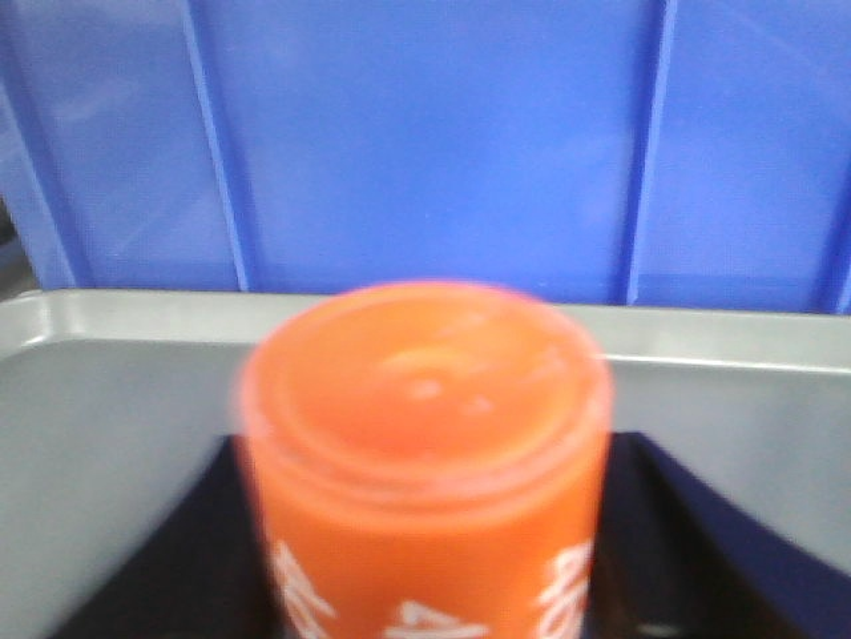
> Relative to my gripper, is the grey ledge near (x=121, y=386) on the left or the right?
Hmm, left.
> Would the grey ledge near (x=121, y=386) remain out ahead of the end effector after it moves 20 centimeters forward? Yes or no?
No.
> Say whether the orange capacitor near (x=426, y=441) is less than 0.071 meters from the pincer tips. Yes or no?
Yes.
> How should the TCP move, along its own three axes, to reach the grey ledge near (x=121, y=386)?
Move the gripper 10.0 centimeters left, 3.6 centimeters down and 9.4 centimeters forward.
